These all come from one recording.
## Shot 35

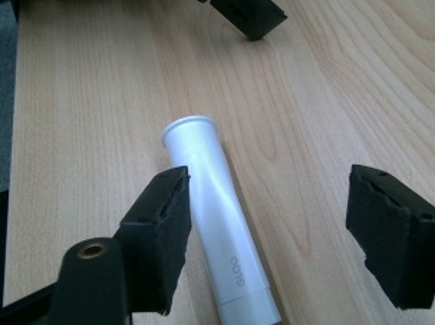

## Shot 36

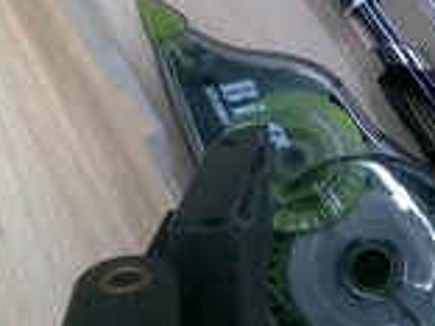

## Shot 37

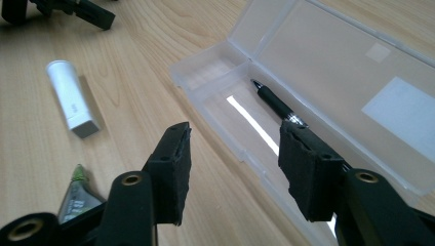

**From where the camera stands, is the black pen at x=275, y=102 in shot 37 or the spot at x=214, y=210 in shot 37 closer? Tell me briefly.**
The spot at x=214, y=210 in shot 37.

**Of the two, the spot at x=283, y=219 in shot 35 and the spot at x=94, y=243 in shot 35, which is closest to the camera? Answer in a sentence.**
I'd say the spot at x=94, y=243 in shot 35.

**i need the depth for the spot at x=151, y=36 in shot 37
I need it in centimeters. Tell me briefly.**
Approximately 28.1 cm.

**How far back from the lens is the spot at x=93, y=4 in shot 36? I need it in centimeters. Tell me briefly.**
Roughly 15.3 cm from the viewpoint.

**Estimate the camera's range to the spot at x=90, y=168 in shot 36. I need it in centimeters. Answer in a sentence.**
Its depth is about 14.2 cm.

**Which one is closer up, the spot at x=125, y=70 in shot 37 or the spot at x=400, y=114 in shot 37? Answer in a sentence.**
The spot at x=400, y=114 in shot 37 is nearer.

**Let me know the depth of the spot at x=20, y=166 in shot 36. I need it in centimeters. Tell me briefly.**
Somewhere near 14.3 cm.

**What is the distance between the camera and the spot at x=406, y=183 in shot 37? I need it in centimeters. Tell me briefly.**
Somewhere near 15.5 cm.

